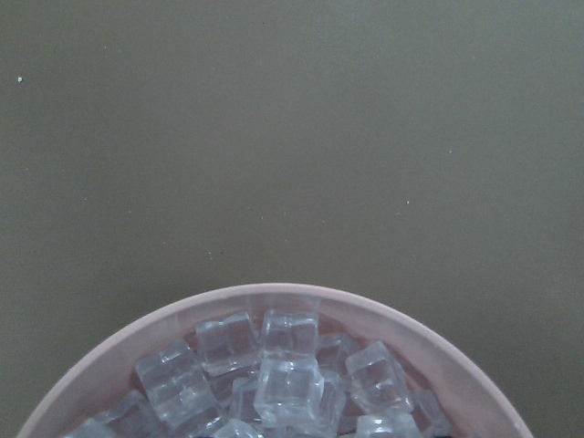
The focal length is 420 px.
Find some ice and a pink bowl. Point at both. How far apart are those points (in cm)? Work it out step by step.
Ice: pixel (378, 378), depth ≈ 18.3 cm
Pink bowl: pixel (477, 408), depth ≈ 17.7 cm
Offset across the image ≈ 4.2 cm
Depth offset = 18.3 - 17.7 = 0.6 cm
Straight-line distance = sqrt(offset across the image^2 + depth offset^2) = sqrt(4.2^2 + 0.6^2) = 4.2 cm
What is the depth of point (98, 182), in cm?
25.7
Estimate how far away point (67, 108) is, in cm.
26.4
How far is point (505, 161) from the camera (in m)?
0.256
